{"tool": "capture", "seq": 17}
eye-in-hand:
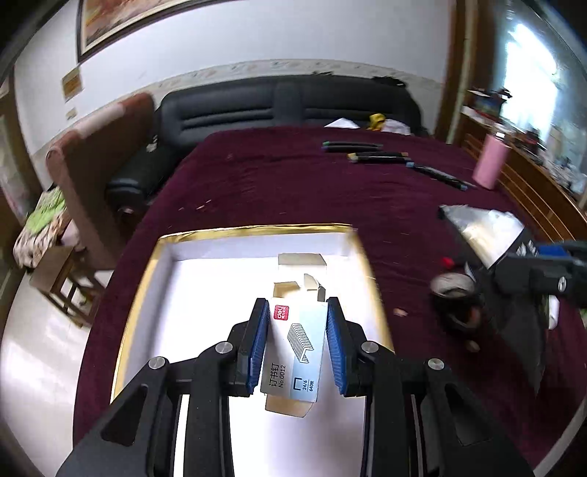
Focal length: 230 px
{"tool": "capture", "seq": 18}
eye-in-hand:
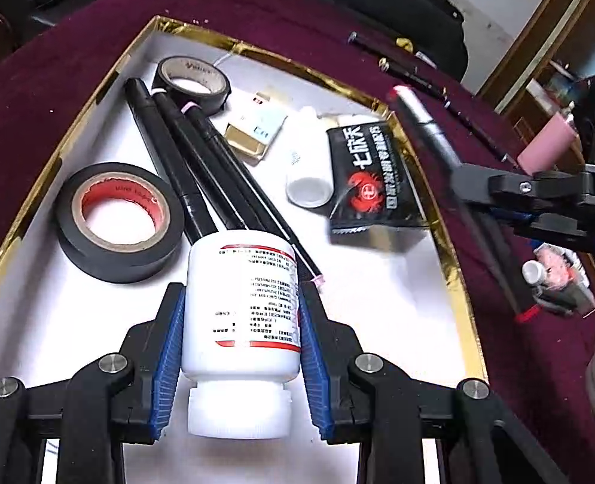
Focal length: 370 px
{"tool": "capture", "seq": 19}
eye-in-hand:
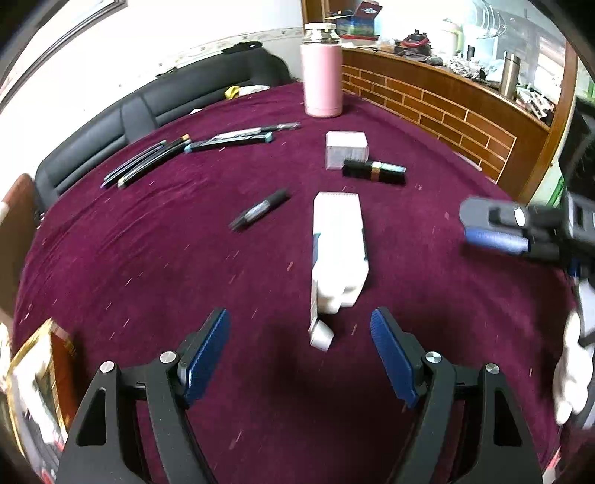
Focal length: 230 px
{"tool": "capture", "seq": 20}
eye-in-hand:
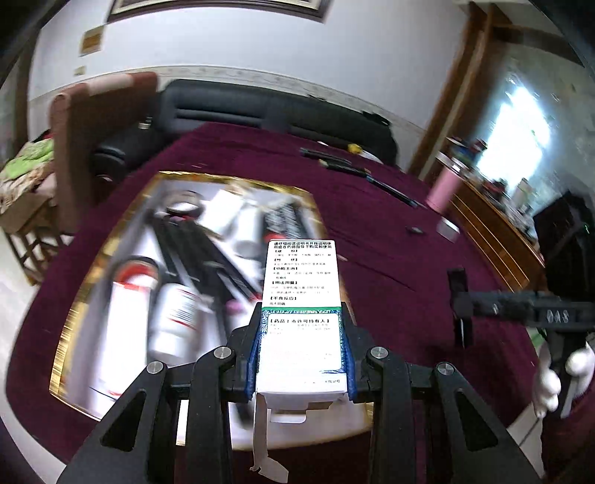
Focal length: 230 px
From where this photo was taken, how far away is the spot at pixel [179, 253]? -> Around 216 millimeters.
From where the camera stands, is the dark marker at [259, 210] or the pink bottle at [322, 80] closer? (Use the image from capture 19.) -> The dark marker, by the look of it.
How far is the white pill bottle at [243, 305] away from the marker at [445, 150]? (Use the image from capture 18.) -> Around 135 millimeters, point to point.
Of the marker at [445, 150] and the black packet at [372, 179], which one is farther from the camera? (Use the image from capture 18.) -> The more distant is the black packet.
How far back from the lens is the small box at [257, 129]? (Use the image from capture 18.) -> Somewhere near 238 millimeters.
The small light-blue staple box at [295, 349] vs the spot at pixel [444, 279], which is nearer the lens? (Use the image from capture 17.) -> Looks like the small light-blue staple box at [295, 349].
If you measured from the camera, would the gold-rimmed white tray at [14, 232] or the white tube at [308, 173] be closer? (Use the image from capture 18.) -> The gold-rimmed white tray, by the look of it.
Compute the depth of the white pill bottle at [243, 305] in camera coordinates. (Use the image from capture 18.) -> The depth is 99 millimeters.
